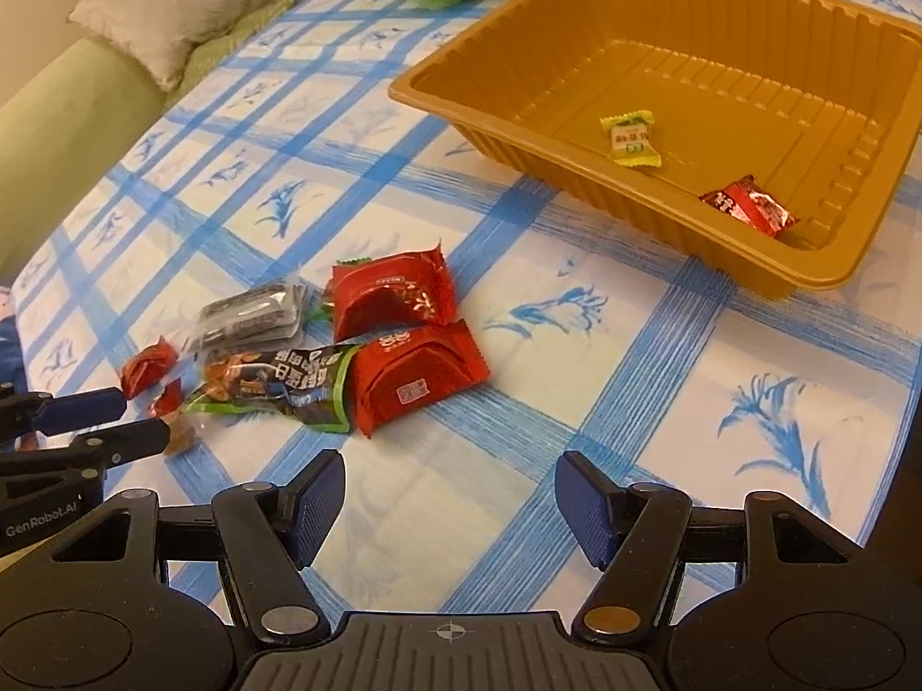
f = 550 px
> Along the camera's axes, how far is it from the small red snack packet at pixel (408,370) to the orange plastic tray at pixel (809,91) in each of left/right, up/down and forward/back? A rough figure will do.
244 millimetres to the right, 168 millimetres up and 30 millimetres forward
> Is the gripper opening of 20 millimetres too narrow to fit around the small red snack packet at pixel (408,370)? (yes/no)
yes
